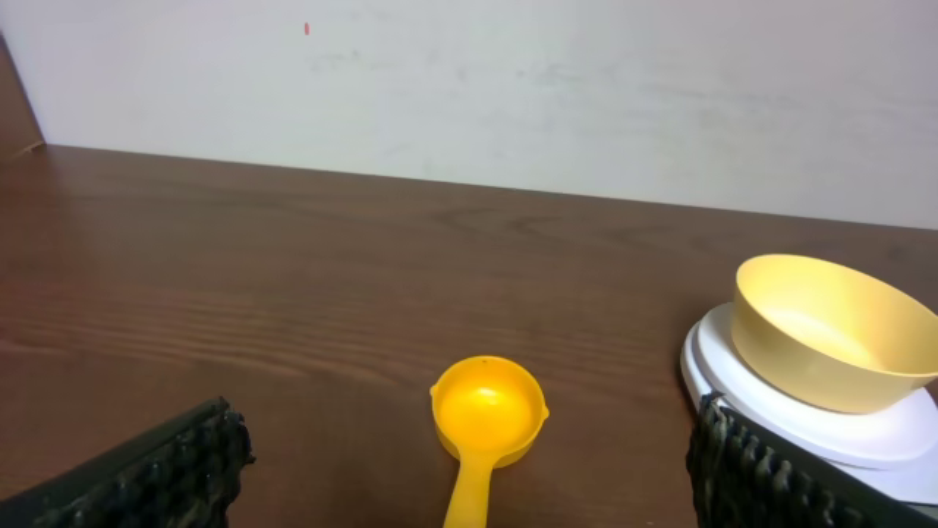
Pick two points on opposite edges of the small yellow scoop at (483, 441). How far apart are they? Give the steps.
Actual size ≈ 5.1 cm
Edge pixels: (445, 445), (535, 436)
Size in pixels = √((535 - 445)² + (445 - 436)²) = 90 px
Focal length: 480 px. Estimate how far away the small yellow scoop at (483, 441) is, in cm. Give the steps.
Depth = focal length · actual size / size in pixels = 480 · 5.1 / 90 = 27.2 cm
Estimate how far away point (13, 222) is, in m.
0.44
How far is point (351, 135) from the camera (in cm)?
58.6
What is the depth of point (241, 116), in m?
0.58
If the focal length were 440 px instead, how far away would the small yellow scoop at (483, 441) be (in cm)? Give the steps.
Depth = focal length · actual size / size in pixels = 440 · 5.1 / 90 = 24.9 cm
